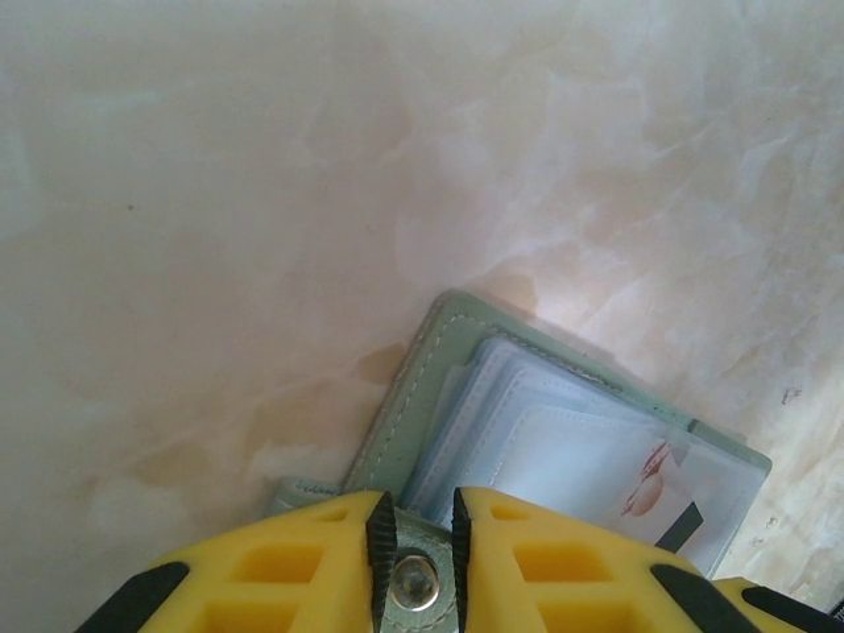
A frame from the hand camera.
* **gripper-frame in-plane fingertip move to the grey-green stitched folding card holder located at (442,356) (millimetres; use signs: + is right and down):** (4, -25)
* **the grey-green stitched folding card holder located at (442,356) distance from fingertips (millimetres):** 28
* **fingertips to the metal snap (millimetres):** 14
